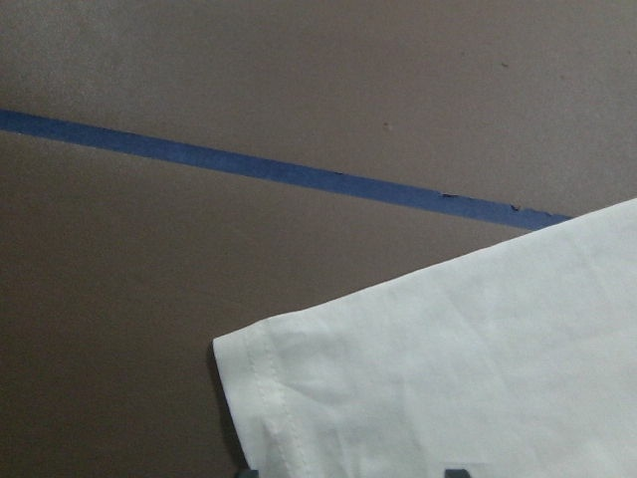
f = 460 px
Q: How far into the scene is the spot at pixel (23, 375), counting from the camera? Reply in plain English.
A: The spot at pixel (23, 375) sits about 16.6 cm away.
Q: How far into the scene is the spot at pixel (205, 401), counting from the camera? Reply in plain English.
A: The spot at pixel (205, 401) sits about 16.6 cm away.
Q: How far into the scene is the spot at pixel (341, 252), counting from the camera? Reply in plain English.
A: The spot at pixel (341, 252) sits about 18.8 cm away.
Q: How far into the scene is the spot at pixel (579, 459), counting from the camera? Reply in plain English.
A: The spot at pixel (579, 459) sits about 16.4 cm away.
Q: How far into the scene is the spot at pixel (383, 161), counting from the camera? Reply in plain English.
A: The spot at pixel (383, 161) sits about 20.3 cm away.
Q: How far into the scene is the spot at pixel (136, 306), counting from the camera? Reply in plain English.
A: The spot at pixel (136, 306) sits about 17.6 cm away.
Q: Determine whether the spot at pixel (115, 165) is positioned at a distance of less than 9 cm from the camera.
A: no
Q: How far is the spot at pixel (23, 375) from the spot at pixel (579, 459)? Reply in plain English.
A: They're about 20.1 cm apart.
